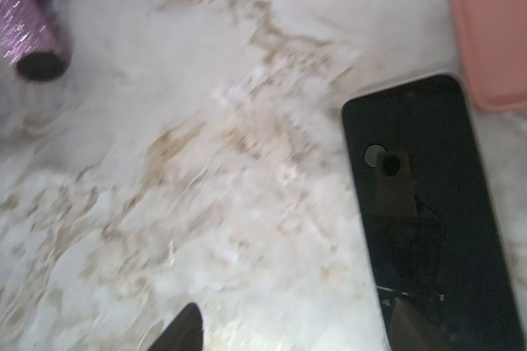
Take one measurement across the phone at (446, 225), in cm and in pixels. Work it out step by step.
Physical size ≈ 6.7 cm
Opposite edges: (367, 245), (493, 214)
Size in the image = √((493 − 367)² + (245 − 214)²) = 130 px
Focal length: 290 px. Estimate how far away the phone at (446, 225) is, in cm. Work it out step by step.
Depth = focal length × physical size ÷ size in the image = 290 × 6.7 ÷ 130 = 14.9 cm
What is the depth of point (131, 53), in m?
0.24
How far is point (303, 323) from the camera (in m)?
0.19
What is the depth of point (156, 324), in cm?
21.9
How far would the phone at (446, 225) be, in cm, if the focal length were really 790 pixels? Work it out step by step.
Depth = focal length × physical size ÷ size in the image = 790 × 6.7 ÷ 130 = 40.7 cm
